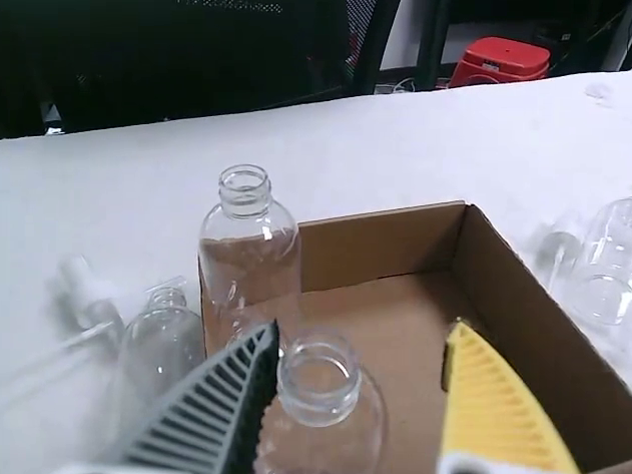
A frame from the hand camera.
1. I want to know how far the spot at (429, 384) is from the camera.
23.8 cm
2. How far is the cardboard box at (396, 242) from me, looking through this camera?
27.3 cm
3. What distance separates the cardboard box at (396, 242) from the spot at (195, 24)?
37.2 cm
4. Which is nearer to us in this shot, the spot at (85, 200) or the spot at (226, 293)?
the spot at (226, 293)
